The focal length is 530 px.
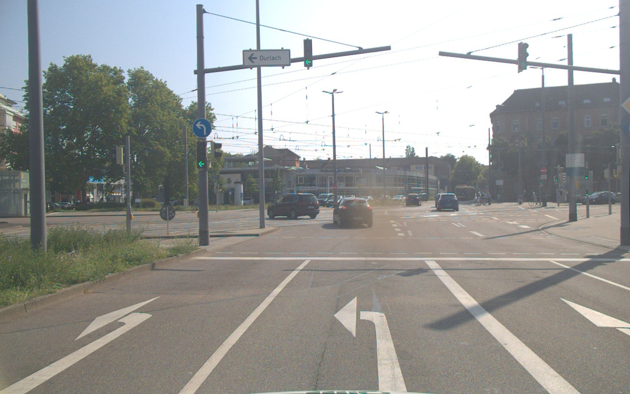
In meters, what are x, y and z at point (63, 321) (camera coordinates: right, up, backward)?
(-3.13, -1.49, -6.46)

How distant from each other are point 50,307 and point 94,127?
70822mm

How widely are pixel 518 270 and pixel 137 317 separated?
8.03m

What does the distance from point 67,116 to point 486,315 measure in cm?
7286

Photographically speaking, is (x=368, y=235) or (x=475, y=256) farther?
(x=368, y=235)

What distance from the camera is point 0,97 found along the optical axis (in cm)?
7977

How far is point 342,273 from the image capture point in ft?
35.3

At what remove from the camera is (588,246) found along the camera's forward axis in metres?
17.1

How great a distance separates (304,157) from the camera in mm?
66979

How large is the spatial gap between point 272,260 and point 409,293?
17.0 ft

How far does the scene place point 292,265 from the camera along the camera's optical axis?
11.8 metres

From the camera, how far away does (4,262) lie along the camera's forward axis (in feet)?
27.6

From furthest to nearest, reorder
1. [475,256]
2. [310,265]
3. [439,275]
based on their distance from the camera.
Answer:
[475,256]
[310,265]
[439,275]

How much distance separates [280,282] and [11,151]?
6783 cm

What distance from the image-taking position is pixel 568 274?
426 inches

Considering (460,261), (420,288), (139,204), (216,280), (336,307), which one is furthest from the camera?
(139,204)

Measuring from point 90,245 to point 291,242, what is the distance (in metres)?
6.99

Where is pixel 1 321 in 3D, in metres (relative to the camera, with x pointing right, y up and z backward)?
(-3.82, -1.46, -6.35)

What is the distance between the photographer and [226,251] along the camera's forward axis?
15.0 m

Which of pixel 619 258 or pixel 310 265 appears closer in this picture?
pixel 310 265

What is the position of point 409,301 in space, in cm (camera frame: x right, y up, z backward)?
(136, -156, -802)

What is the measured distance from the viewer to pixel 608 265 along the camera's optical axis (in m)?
12.2

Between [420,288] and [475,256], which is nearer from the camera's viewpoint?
[420,288]
